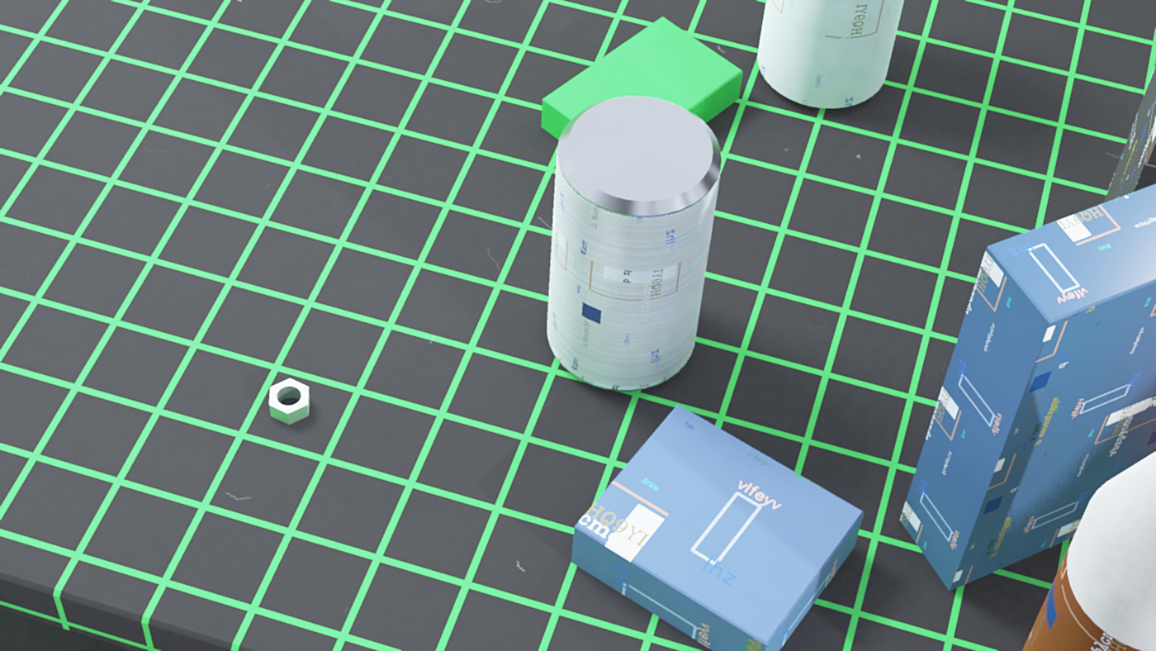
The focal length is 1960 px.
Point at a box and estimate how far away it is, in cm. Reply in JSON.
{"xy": [716, 537], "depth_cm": 77.7}
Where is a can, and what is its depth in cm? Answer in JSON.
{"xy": [630, 240], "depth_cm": 77.4}
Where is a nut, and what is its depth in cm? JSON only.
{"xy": [287, 392], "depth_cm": 84.2}
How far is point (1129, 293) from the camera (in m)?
0.674
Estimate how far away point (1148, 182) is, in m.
0.792
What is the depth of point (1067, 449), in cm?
74.8
